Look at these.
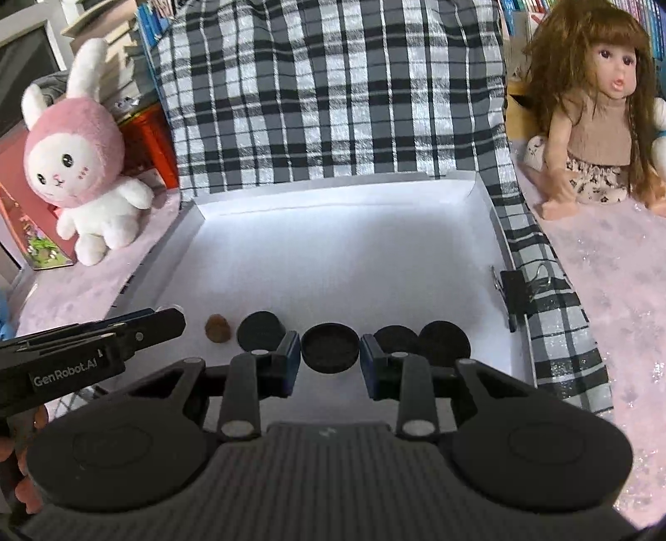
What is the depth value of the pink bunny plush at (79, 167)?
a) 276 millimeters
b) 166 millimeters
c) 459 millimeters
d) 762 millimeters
a
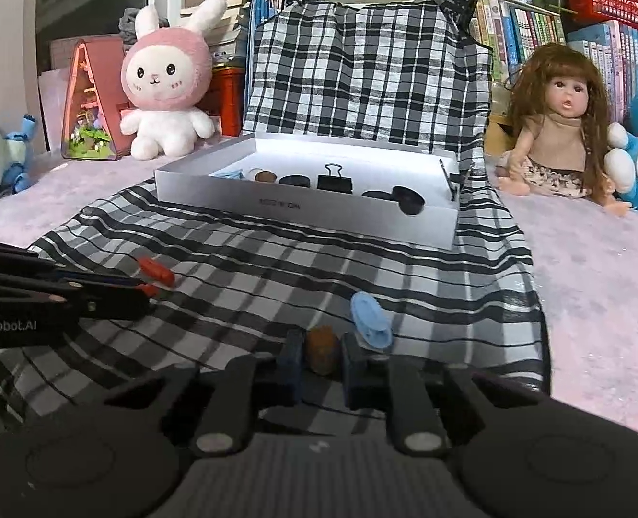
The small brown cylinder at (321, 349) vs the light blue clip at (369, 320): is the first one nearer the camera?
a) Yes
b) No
a
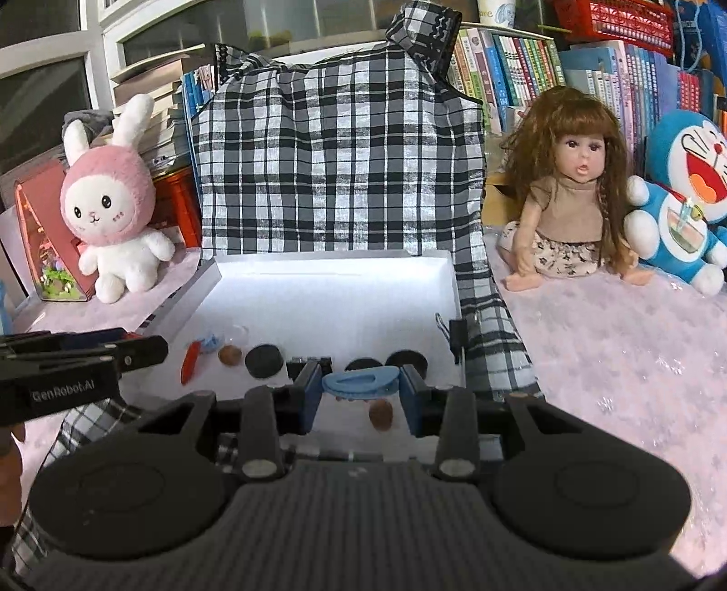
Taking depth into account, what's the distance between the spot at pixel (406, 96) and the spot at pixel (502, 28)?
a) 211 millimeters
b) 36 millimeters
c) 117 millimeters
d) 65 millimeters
a
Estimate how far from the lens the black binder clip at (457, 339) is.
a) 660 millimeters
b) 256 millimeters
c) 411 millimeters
b
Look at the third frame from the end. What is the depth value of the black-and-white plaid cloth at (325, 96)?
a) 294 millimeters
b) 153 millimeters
a
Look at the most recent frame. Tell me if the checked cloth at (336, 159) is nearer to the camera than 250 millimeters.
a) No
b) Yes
a
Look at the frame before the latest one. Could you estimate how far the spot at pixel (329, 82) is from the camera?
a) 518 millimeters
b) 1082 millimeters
a
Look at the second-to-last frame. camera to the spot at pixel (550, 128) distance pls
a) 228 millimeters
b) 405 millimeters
b
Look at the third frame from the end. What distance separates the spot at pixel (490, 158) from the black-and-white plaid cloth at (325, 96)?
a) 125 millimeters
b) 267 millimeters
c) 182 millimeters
c
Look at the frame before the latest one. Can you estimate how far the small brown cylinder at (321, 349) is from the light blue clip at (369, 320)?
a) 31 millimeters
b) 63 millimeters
b
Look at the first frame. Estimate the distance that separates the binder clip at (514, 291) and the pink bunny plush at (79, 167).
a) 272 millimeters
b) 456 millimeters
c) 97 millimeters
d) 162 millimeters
b
